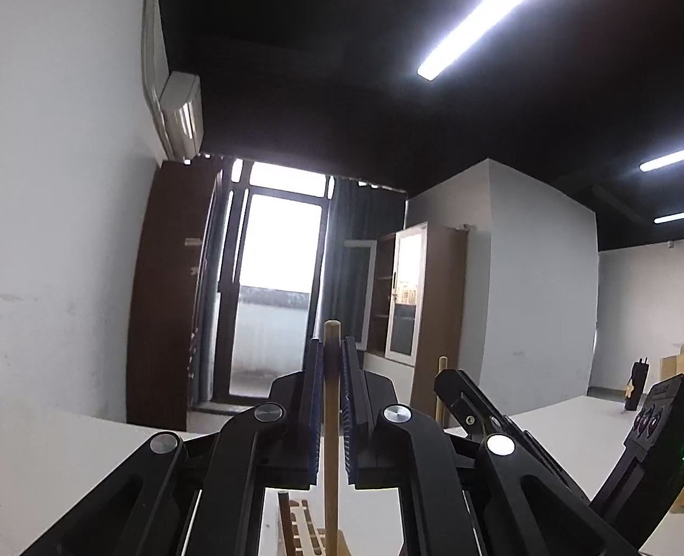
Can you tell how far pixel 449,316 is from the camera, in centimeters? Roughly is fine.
242 cm
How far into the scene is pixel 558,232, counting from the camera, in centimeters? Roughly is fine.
250 cm
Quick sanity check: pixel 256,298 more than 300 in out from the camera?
No
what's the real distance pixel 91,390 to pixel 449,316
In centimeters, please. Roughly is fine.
238 cm
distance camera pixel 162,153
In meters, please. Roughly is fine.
2.04 m
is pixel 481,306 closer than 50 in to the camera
No
